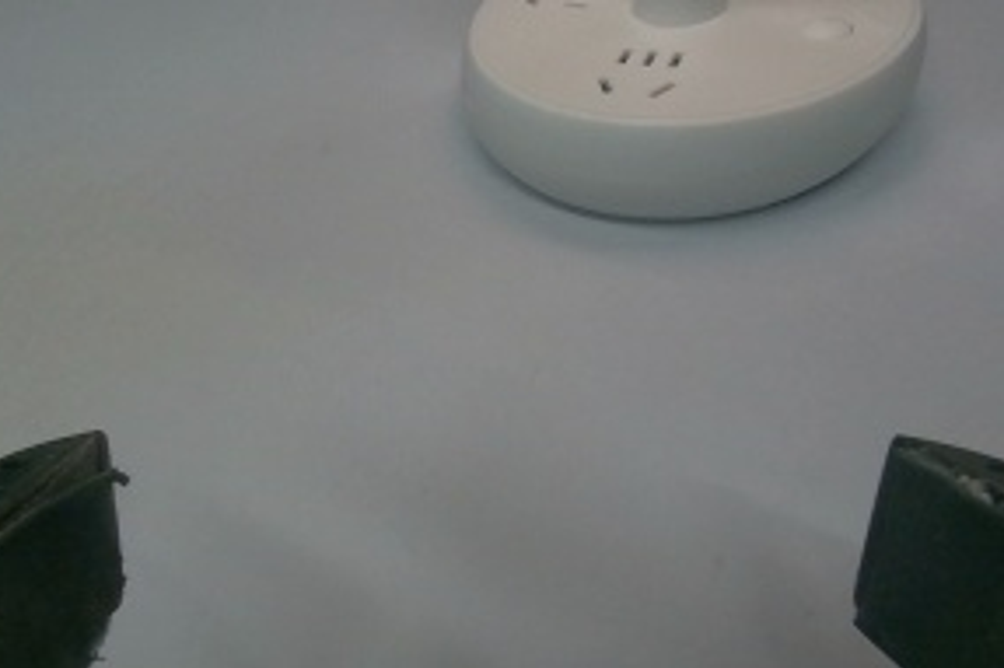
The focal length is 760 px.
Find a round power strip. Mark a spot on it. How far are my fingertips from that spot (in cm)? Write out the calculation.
Where the fingertips would meet: pixel (468, 463), depth ≈ 11.2 cm
Round power strip: pixel (662, 110), depth ≈ 17.4 cm
Ahead = object depth - fingertip depth = 17.4 - 11.2 = 6.2 cm
Right of the fingertips ≈ 5.0 cm
Down from the fingertips ≈ -7.8 cm
Distance = sqrt(ahead^2 + right^2 + down^2) = sqrt(6.2^2 + 5.0^2 + (-7.8)^2) = 11.1 cm
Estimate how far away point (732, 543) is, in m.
0.14
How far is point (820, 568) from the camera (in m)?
0.13
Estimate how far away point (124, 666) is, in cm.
14.1
